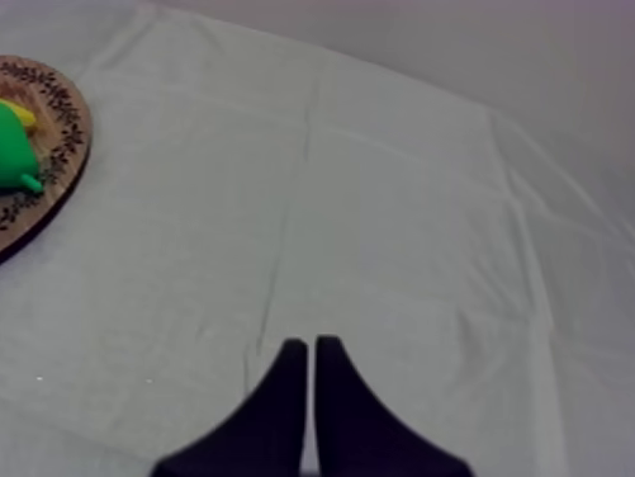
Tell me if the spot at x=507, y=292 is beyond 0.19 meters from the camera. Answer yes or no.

Yes.

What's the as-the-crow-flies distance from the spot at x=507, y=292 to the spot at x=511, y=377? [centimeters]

From the spot at x=507, y=292 to the spot at x=511, y=377 it is 8.5 centimeters.

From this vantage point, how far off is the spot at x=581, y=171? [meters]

From the viewpoint of this photo, the spot at x=581, y=171 is 0.570 meters away.

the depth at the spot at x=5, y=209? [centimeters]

The z-distance from the camera to the spot at x=5, y=209 is 30.2 centimeters.

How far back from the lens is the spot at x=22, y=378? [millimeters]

In camera coordinates, the spot at x=22, y=378 has a depth of 238 millimeters.

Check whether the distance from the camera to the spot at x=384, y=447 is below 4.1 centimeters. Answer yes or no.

No.

